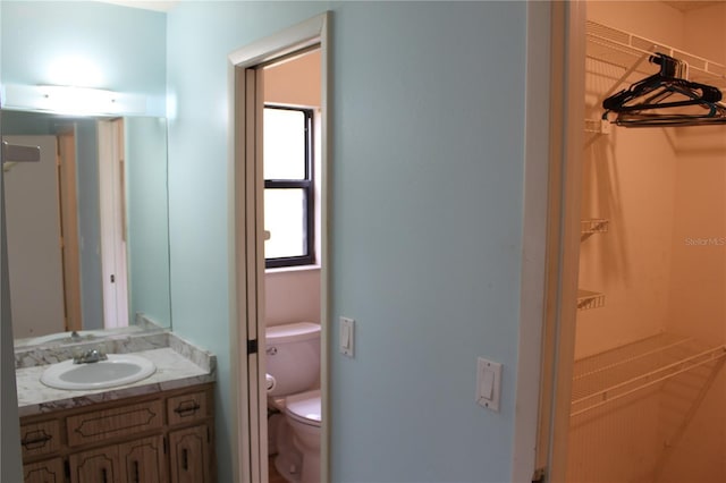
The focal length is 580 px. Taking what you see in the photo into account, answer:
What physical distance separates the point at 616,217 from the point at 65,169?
235 cm

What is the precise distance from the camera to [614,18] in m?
2.13

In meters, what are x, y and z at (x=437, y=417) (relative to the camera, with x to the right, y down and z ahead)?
(0.18, 0.43, 1.43)

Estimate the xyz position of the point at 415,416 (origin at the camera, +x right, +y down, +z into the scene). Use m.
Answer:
(0.14, 0.45, 1.50)

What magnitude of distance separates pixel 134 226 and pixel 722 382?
273 centimetres

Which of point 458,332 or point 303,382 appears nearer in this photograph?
point 458,332

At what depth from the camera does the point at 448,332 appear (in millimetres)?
1391

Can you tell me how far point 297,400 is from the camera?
308 cm

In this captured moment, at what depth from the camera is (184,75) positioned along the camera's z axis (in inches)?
105

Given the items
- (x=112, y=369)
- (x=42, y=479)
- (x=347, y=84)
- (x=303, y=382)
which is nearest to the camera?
(x=347, y=84)

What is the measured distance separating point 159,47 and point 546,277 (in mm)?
2349

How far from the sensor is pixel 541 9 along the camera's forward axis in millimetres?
1150

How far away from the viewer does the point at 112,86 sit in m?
2.72

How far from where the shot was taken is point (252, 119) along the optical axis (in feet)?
7.51

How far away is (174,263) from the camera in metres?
2.84

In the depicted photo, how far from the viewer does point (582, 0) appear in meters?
1.18

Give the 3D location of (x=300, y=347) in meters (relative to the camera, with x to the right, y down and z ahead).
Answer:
(-0.35, 0.59, 3.24)

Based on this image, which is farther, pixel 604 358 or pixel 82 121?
pixel 82 121

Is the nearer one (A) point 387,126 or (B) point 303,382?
(A) point 387,126

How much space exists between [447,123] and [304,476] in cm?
226

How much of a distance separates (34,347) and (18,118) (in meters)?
0.99

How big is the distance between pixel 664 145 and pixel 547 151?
63.1 inches

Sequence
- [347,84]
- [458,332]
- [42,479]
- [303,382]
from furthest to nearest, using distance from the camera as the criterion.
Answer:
[303,382], [42,479], [347,84], [458,332]
